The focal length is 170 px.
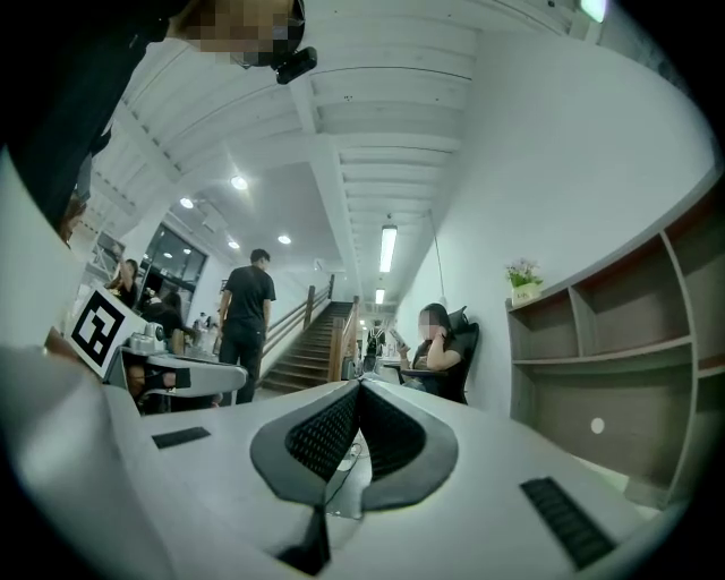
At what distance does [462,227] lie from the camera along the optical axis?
1.310m

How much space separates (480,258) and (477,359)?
699 millimetres

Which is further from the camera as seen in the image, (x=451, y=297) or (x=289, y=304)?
(x=289, y=304)

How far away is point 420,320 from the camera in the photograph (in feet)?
3.933

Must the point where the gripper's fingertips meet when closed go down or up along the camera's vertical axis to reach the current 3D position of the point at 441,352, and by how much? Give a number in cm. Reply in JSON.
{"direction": "down", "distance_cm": 28.9}

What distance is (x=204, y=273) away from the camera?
3267mm

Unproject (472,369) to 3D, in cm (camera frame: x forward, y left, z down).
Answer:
(102.7, -78.2, 55.3)

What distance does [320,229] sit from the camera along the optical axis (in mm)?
2766

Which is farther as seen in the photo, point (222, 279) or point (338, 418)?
point (222, 279)

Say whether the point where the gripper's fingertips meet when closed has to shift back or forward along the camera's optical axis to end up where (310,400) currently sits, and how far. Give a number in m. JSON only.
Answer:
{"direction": "back", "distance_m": 0.030}

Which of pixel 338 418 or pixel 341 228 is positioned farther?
pixel 341 228

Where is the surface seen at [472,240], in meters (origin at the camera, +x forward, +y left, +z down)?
(1.159, -0.852, -0.395)

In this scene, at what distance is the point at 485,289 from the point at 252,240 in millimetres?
3752

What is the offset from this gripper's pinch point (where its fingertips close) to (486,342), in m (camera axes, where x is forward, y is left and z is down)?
(0.814, -0.791, 0.269)

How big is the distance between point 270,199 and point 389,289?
356.0 cm

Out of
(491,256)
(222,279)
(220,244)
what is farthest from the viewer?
(222,279)

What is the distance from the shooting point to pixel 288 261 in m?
3.637

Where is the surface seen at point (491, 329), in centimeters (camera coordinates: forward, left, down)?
(89.4, -78.9, 22.9)

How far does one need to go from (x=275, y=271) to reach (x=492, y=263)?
158.80 inches

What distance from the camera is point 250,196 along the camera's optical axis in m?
2.071

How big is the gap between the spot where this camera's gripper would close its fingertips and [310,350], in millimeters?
3317

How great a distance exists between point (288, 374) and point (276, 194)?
2.825 meters

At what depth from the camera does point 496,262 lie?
0.874 m

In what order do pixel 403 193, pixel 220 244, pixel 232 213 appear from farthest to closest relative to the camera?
pixel 220 244
pixel 232 213
pixel 403 193

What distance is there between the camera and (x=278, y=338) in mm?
3241

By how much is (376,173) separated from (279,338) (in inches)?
132.06

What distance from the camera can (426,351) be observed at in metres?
1.116
